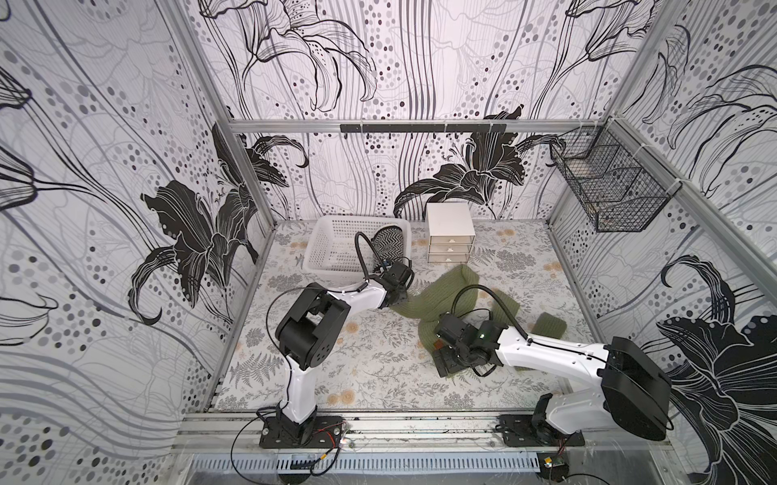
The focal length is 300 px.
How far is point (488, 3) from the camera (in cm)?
71.9
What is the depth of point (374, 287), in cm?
68.1
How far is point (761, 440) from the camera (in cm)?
54.8
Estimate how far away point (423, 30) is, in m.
0.76
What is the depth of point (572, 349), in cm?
48.8
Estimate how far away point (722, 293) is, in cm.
61.8
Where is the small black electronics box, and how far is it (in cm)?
(552, 465), 72.8 cm
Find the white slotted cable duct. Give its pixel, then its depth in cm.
(382, 463), 71.5 cm
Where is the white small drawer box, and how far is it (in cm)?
(451, 228), 102.0 cm
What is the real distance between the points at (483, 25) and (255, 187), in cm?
89.2
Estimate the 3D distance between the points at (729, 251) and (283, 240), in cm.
125.3
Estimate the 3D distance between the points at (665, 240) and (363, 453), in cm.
92.8
